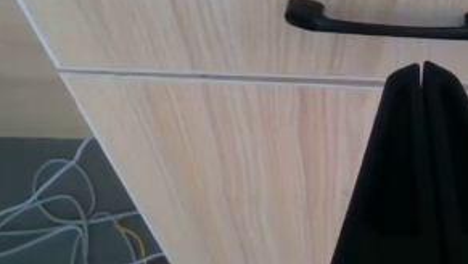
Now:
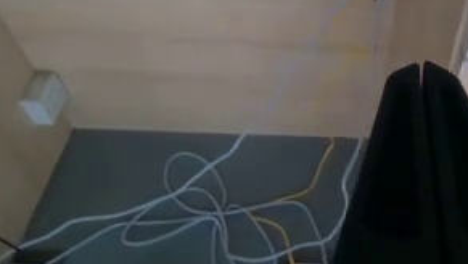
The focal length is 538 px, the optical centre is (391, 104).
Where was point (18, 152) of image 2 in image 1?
out of view
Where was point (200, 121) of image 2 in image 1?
[72, 126]
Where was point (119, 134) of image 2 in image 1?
out of view
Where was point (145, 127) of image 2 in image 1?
[17, 134]
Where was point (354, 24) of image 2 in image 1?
hidden
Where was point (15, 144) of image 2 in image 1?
out of view
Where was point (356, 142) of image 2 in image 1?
hidden
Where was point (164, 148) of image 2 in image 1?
[36, 155]
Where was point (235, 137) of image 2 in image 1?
hidden
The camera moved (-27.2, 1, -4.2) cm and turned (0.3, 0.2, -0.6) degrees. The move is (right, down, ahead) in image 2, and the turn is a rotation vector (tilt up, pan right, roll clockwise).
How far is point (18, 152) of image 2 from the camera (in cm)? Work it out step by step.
Match in image 1: out of view, so can't triangulate
Depth by eye ≈ 102.1 cm
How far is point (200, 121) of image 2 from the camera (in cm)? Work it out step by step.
Match in image 1: (72, 126)
Lens distortion: small
Without the rotation = (72, 126) rotated by (-0.3, -0.2, 0.6) degrees = (69, 126)
Parallax in x = 69 − 200 = -131 px
Pixels from centre = 69 − 391 = -322 px
Depth = (focal length × move right − pixels from centre × move ahead) / parallax = (538 × (-27.2) − (-322) × (-4.2)) / (-131) = (-14633.6 − 1352.4) / (-131) = -15986 / (-131) = 122.0 cm
